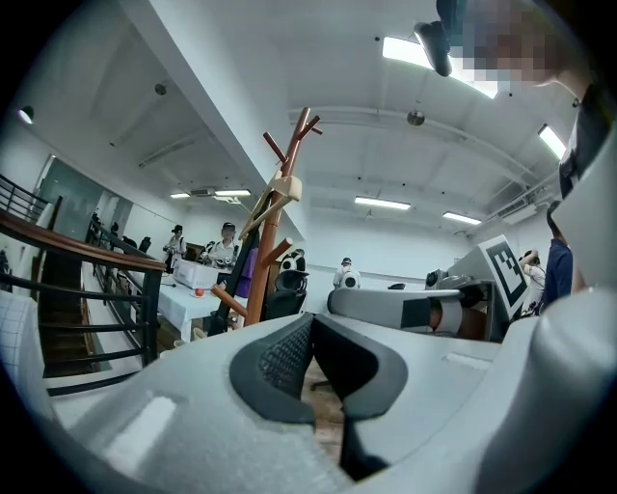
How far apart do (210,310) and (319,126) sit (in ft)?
9.30

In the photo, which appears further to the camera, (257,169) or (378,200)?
(378,200)

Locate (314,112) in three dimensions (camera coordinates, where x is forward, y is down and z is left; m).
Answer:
(1.788, -2.037, -0.088)

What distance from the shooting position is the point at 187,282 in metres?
1.23

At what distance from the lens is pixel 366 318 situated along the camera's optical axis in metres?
0.08

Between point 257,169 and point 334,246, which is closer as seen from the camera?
point 257,169

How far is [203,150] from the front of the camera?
266.3cm

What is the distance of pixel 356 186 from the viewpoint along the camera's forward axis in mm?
3319

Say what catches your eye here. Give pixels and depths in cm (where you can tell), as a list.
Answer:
- white table (191, 306): 82.4 cm
- rack (272, 227): 31.7 cm
- hanger (280, 190)

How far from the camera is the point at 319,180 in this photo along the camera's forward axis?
11.190ft

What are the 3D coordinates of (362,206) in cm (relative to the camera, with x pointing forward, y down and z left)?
(388.4, -105.4, -151.3)

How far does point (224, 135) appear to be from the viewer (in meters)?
0.99

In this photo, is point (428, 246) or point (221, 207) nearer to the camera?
point (428, 246)

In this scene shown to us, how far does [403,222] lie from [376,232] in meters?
0.96

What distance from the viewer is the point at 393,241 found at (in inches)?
153.32

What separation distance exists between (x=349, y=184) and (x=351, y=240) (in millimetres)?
1571

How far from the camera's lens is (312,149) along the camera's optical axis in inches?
99.53

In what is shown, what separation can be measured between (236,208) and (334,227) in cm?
337.5
